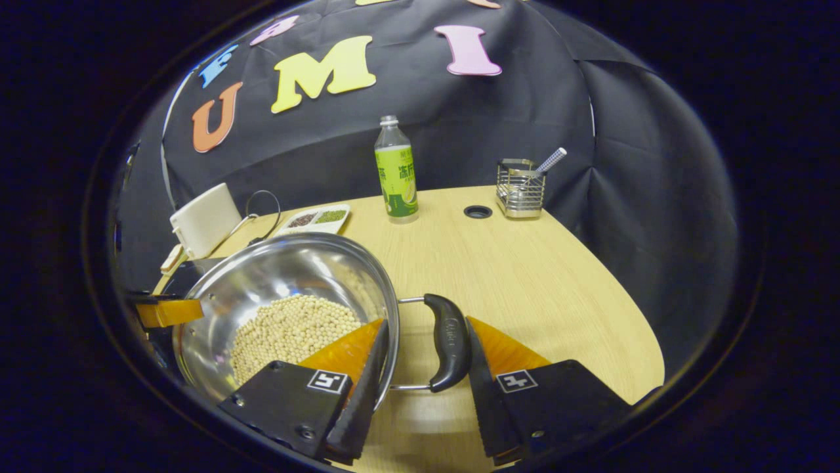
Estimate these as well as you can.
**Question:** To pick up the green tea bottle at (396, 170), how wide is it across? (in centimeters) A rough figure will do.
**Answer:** Best guess: 6 centimeters.

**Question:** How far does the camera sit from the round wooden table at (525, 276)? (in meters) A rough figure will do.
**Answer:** It's about 0.24 meters away.

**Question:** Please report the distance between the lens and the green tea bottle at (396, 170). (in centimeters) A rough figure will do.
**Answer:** The green tea bottle at (396, 170) sits about 33 centimeters away.

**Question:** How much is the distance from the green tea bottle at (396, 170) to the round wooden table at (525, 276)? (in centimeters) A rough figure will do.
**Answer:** ~26 centimeters

